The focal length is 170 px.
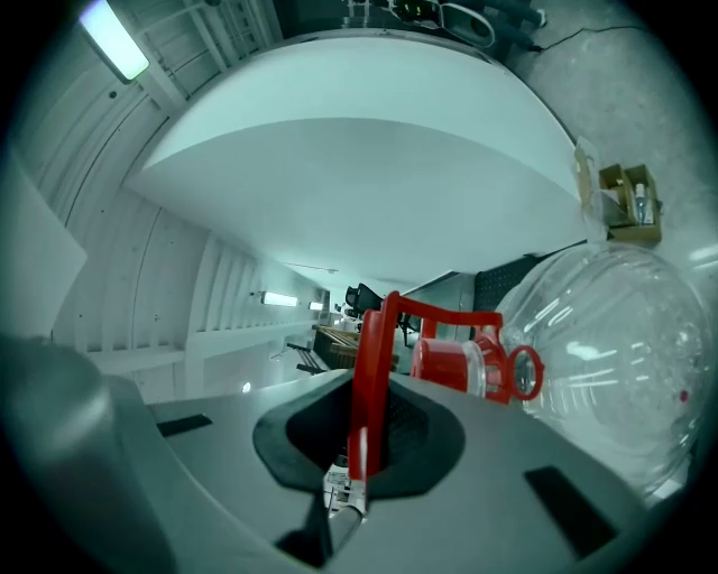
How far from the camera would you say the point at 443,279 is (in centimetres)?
172.0

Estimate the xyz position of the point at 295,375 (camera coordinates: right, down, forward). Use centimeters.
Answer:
(-205.2, 263.8, 469.0)

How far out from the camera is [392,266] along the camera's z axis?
1671 mm

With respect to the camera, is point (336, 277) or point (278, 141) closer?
point (278, 141)

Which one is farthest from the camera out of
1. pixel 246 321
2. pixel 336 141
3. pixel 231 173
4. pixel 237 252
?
pixel 246 321

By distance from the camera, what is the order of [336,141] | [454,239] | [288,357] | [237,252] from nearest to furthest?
[336,141], [454,239], [237,252], [288,357]

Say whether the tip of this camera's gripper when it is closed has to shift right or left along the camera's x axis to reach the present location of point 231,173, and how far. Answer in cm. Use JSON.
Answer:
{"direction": "left", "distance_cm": 60.6}

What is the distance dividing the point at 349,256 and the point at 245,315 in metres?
2.111

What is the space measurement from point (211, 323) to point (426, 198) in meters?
2.632

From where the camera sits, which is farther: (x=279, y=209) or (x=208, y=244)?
(x=208, y=244)

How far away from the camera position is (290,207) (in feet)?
2.871

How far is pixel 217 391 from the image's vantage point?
406.1 centimetres

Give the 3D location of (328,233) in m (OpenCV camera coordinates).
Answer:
(-0.246, -0.402, 1.171)

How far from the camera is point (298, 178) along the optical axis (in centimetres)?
62.7

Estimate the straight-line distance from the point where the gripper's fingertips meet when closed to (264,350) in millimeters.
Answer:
8535

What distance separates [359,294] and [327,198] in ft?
5.339

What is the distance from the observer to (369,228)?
38.77 inches

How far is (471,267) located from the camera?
121.9 cm

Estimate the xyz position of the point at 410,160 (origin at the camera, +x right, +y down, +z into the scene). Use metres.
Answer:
(0.155, -0.418, 0.460)

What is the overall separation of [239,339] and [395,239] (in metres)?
2.498

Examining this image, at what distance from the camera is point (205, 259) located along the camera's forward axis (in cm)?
145.8

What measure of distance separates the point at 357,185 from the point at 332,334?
14.416 feet

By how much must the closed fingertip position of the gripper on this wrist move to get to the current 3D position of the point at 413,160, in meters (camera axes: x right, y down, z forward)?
(0.172, -0.470, 0.352)

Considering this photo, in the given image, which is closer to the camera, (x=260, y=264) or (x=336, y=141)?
(x=336, y=141)

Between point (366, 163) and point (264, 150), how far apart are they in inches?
15.19

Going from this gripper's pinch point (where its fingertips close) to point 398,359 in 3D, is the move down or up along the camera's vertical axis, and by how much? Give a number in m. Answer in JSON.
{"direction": "down", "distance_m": 1.297}

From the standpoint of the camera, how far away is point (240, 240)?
163.6cm
